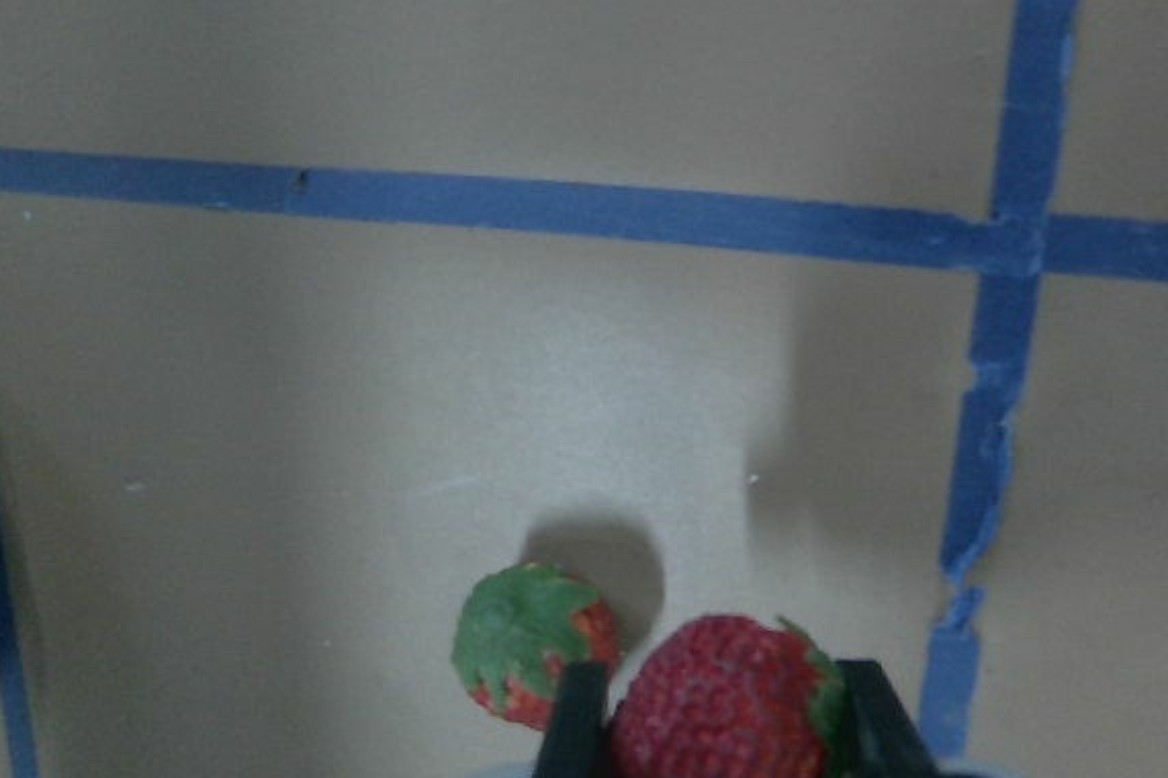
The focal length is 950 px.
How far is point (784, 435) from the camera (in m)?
0.178
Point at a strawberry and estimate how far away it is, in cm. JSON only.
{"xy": [532, 619], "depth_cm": 17.6}
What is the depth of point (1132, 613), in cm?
16.8
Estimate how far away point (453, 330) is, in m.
0.191
